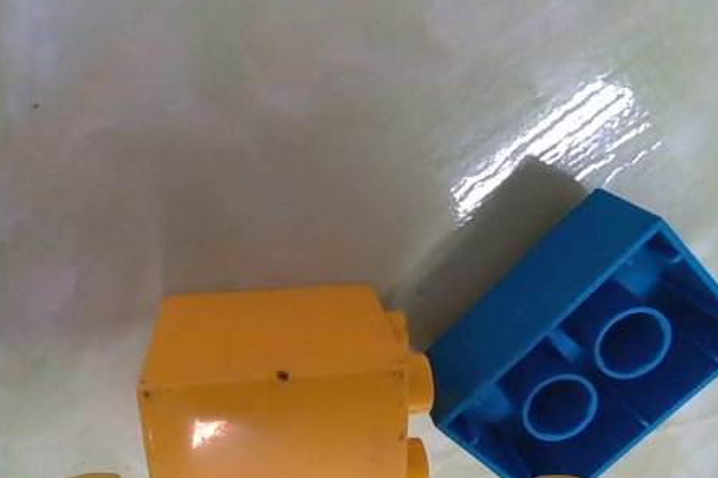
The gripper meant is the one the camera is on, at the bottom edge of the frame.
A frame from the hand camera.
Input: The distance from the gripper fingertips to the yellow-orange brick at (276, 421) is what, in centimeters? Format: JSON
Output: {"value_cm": 1.1}
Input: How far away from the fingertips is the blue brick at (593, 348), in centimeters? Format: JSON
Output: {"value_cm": 4.8}
